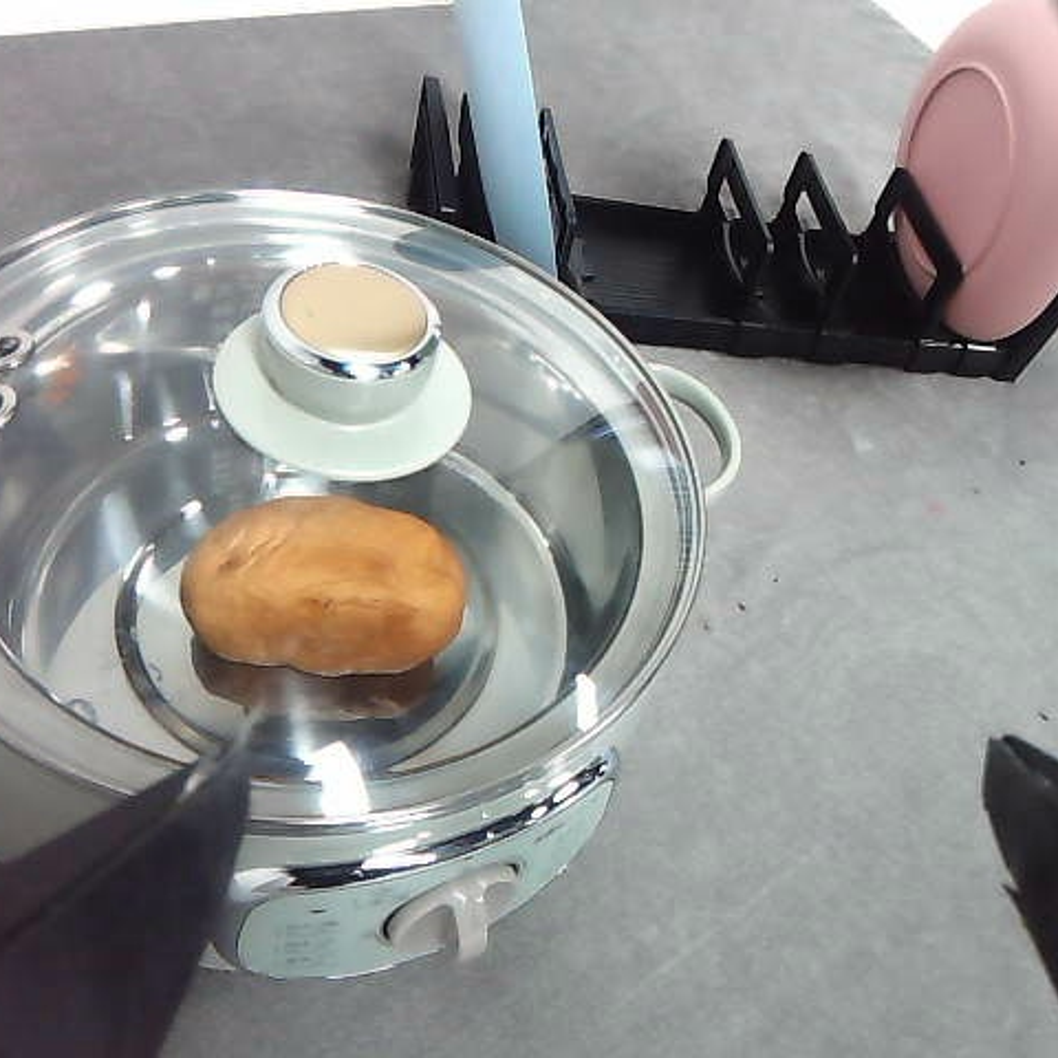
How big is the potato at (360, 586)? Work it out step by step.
Real span ≈ 9.3 cm
Edges: (181, 586), (466, 586)
Span in the image = 466 − 181 = 285 px
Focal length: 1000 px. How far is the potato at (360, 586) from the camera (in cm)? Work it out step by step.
Depth = focal length × real span / span in the image = 1000 × 9.3 / 285 = 32.6 cm
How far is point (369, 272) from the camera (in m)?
0.282
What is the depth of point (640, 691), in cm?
29.5
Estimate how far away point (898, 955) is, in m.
0.414
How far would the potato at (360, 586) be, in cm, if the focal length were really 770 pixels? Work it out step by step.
Depth = focal length × real span / span in the image = 770 × 9.3 / 285 = 25.1 cm
